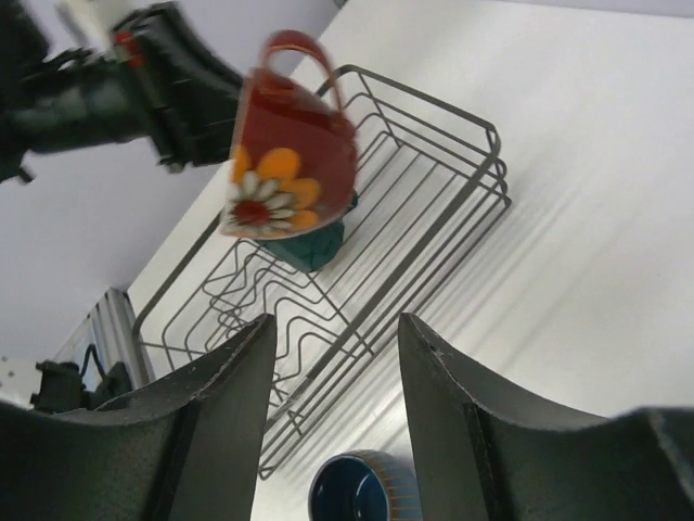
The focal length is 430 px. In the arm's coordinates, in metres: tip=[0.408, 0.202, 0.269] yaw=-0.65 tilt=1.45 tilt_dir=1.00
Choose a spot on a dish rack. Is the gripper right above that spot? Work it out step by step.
Dish rack: pixel (432, 187)
Spot straight below the gripper: (513, 431)
Offset right in the picture ≈ -0.033 m
Offset up in the picture ≈ 0.256 m
Picture right, in the arm's axes = (cos(yaw), sin(yaw)) = (cos(-0.65), sin(-0.65)) = (0.796, -0.605)
Picture up, in the arm's axes = (-sin(yaw), cos(yaw)) = (0.605, 0.796)
Move = offset right × picture right + offset up × picture up = -0.033 × (0.796, -0.605) + 0.256 × (0.605, 0.796) = (0.129, 0.224) m
New position = tip + move = (0.408, 0.202) + (0.129, 0.224) = (0.537, 0.426) m
Length of the move = √(0.129² + 0.224²) = 0.258 m
Lined up (within 0.02 m)? 0.258 ≥ 0.02, so no
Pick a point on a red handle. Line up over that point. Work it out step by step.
Red handle: pixel (285, 40)
Spot straight below the gripper: (513, 431)
Offset right in the picture ≈ -0.020 m
Offset up in the picture ≈ 0.158 m
Picture right, in the arm's axes = (cos(yaw), sin(yaw)) = (cos(-0.65), sin(-0.65)) = (0.796, -0.605)
Picture up, in the arm's axes = (-sin(yaw), cos(yaw)) = (0.605, 0.796)
Move = offset right × picture right + offset up × picture up = -0.020 × (0.796, -0.605) + 0.158 × (0.605, 0.796) = (0.080, 0.138) m
New position = tip + move = (0.408, 0.202) + (0.080, 0.138) = (0.488, 0.340) m
Length of the move = √(0.080² + 0.138²) = 0.160 m
Lined up before the move (within 0.02 m)? 0.160 ≥ 0.02, so no
